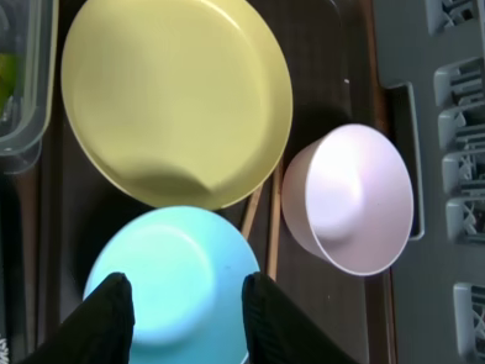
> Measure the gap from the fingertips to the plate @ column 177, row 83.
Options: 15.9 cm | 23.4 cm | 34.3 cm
23.4 cm
